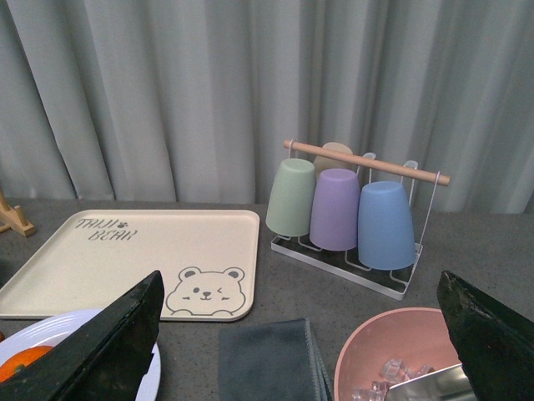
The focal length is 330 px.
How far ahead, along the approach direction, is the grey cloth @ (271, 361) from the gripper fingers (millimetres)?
164 millimetres from the fingertips.
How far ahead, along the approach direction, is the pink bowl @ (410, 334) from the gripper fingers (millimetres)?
154 millimetres from the fingertips.
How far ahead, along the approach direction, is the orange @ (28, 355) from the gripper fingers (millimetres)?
147 millimetres from the fingertips.
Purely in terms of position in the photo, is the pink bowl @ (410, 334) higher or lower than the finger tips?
The pink bowl @ (410, 334) is lower in the photo.
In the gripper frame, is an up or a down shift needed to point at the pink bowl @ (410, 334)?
In the gripper frame, pointing straight at the pink bowl @ (410, 334) requires the gripper to move down.
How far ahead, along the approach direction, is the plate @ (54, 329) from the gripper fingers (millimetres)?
206 millimetres from the fingertips.
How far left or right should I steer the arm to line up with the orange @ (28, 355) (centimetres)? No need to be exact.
That's 26 centimetres left.
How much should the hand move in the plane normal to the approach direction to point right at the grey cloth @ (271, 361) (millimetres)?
Move the gripper 4 millimetres left and 278 millimetres down.
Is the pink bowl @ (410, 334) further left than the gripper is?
no
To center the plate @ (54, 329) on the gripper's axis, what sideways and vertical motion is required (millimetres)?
To center the plate @ (54, 329) on the tool axis, the gripper moves 280 millimetres left and 278 millimetres down.
